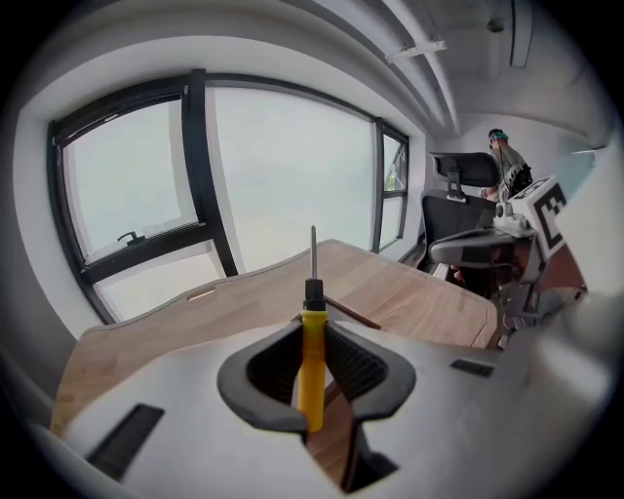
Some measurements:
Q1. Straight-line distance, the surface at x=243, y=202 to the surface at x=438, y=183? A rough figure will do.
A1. 2.50m

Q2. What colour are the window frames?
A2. Black

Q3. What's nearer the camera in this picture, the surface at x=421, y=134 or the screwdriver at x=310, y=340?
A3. The screwdriver at x=310, y=340

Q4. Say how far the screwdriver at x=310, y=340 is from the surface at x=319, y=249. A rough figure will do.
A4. 0.64m

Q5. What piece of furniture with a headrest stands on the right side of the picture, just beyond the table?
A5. An office chair

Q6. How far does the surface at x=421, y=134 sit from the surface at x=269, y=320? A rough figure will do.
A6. 2.76m

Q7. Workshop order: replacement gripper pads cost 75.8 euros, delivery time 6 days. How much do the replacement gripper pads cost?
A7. 75.8 euros

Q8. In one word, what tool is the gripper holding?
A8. Screwdriver

